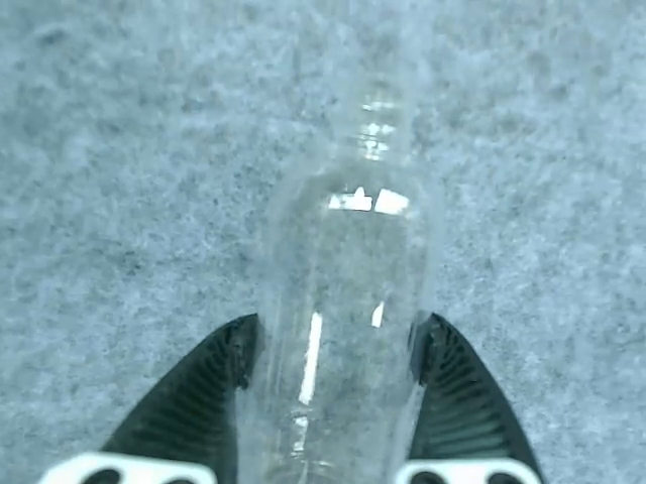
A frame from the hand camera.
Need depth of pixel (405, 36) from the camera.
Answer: Approximately 11.1cm
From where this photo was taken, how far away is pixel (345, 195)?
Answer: Approximately 11.4cm
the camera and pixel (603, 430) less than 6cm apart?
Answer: No
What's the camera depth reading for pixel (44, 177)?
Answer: Approximately 11.2cm
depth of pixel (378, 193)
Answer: Approximately 11.4cm
